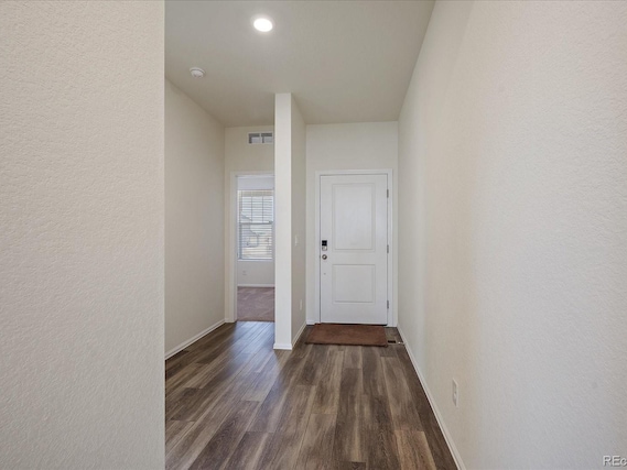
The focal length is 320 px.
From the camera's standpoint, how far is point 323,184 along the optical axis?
14.2 ft

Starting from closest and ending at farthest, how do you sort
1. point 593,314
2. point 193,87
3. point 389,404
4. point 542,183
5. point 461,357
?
point 593,314 → point 542,183 → point 461,357 → point 389,404 → point 193,87

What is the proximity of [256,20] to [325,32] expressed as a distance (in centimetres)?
50

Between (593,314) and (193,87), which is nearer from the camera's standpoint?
(593,314)

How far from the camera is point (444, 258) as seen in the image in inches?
72.7

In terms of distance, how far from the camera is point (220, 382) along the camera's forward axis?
2.58 m

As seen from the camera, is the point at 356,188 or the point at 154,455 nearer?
the point at 154,455

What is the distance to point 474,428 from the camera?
1.37 meters

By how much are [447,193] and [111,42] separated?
5.25 feet

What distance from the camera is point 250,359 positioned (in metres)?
3.08

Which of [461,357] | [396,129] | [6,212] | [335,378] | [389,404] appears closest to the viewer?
[6,212]

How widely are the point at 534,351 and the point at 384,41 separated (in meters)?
2.39

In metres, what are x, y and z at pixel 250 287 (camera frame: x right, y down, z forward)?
(-1.53, 1.30, 7.96)

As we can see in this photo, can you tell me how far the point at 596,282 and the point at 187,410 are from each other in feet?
7.63

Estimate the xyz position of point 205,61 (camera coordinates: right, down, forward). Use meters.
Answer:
(-0.92, -1.49, 2.79)

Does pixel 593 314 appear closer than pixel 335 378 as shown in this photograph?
Yes

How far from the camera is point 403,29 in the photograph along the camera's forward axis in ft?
7.59

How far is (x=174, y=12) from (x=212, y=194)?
7.10 ft

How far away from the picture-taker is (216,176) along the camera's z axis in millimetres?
4223

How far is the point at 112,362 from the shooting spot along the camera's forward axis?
0.80 meters

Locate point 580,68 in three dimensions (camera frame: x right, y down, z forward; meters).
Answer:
(0.59, -0.37, 0.70)

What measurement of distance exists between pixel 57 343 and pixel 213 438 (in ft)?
5.01

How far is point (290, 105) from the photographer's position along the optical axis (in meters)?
3.37
